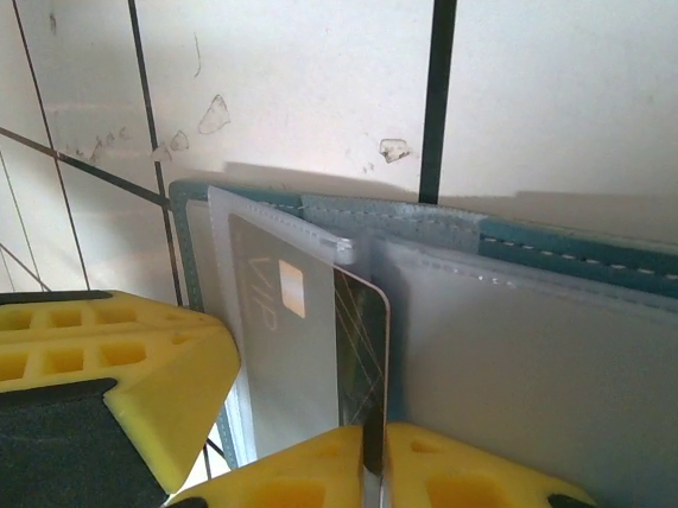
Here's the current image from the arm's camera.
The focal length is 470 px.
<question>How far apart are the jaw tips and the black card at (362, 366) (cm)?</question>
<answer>Approx. 1.9 cm</answer>
